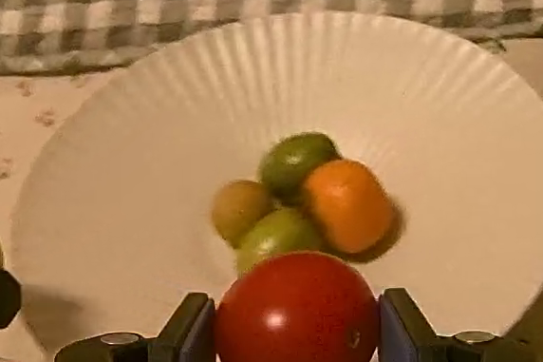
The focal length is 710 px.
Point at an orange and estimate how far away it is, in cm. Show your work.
Location: (347, 202)
Endpoints: (322, 164), (374, 245)
Size in the image = √((374 − 322)² + (245 − 164)²) = 96 px
Actual size ≈ 3.5 cm
Distance = focal length × actual size / size in the image = 710 × 3.5 / 96 = 25.9 cm
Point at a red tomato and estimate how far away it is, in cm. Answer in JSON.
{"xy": [295, 332], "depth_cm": 12.5}
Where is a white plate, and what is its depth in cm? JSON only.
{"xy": [116, 237], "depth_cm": 27.1}
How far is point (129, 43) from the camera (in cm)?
37.7
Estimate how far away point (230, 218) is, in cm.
26.5
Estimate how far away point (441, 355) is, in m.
0.10
